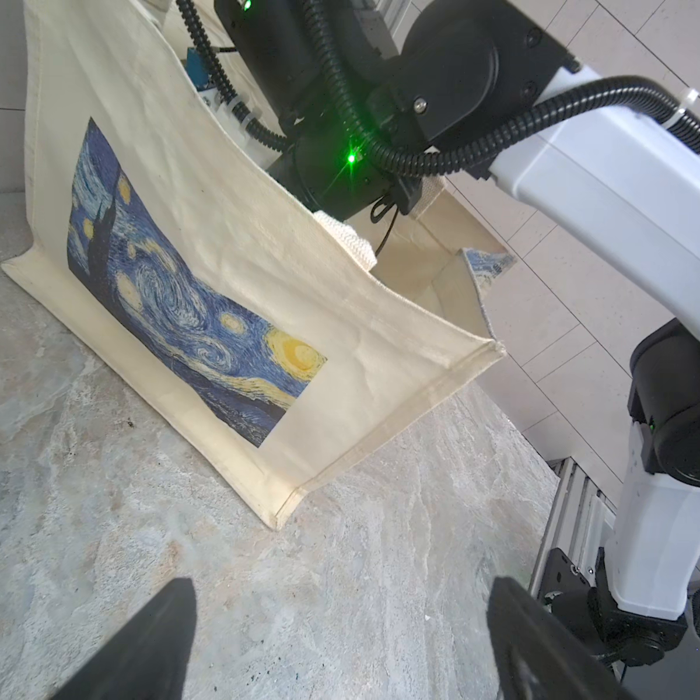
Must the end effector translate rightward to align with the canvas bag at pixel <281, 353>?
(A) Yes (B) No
(B)
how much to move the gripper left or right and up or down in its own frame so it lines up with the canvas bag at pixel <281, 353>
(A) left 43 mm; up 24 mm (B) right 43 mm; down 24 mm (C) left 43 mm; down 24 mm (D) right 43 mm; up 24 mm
(C)
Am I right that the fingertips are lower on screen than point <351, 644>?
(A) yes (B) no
(B)
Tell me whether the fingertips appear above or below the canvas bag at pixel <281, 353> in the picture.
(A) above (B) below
(B)
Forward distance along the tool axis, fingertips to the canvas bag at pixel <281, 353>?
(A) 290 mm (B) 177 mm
(B)
